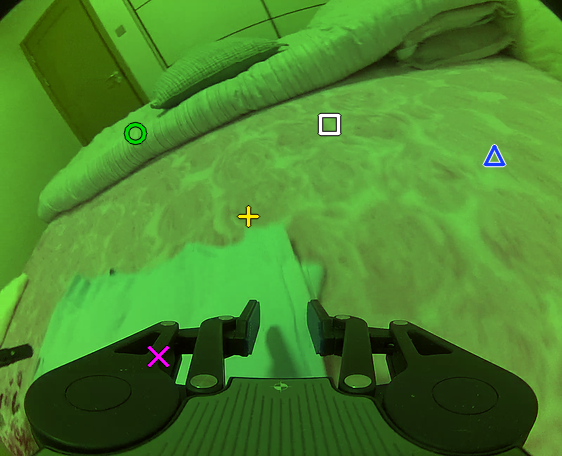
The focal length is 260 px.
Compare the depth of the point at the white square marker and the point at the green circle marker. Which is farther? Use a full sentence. The point at the green circle marker is the more distant one.
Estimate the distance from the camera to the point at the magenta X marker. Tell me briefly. Roughly 0.063m.
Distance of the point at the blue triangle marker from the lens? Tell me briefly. The depth is 0.231m.
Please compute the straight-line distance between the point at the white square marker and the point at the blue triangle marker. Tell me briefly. It's about 0.265m.
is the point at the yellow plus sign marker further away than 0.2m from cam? Yes
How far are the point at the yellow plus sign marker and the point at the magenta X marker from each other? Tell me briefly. I get 0.277m.
